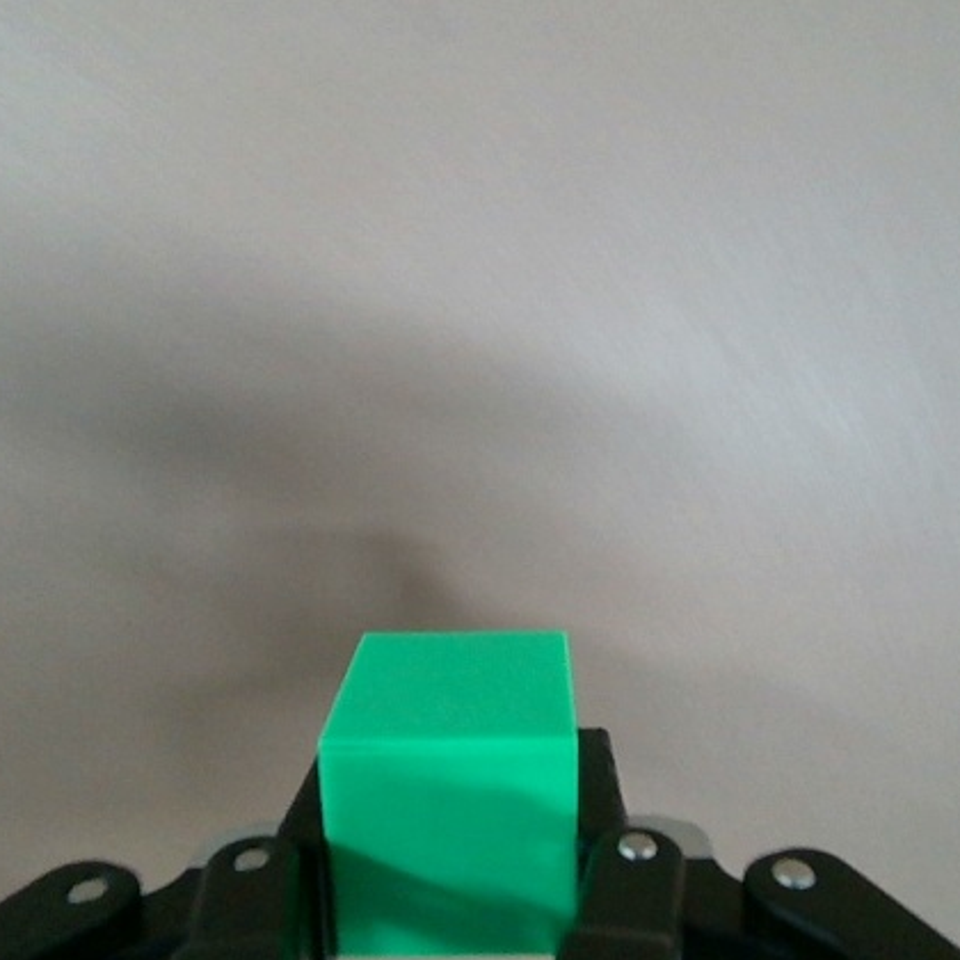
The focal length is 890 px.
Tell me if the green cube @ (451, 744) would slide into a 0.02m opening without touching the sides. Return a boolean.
false
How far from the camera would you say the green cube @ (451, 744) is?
Looks like 11.9cm.
